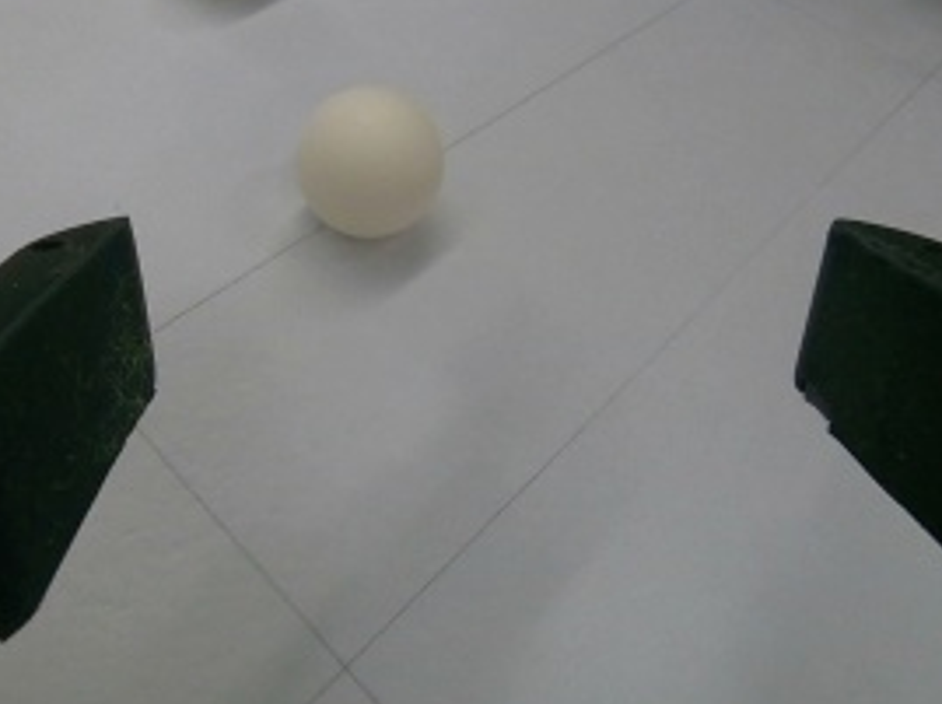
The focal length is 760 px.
Tell me if the white ball at [372, 141] would slide into a 0.02 meters opening without touching the sides. (yes/no)
No
Please report the distance between the lens and the white ball at [372, 141]. Measure in meters. A rough figure will do. Just the number.
0.19
